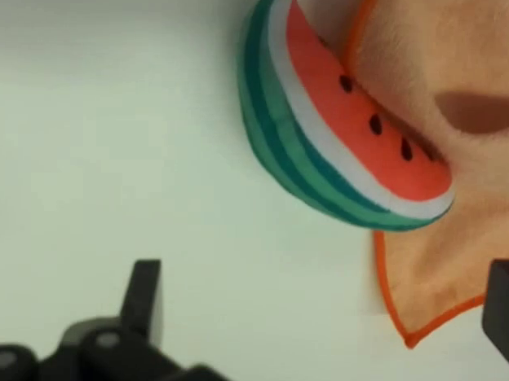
Give a pixel on the plush watermelon slice, and its distance along the optical axis in centimeters. (360, 127), 23.8 centimeters
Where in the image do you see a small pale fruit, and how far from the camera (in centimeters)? not in this picture
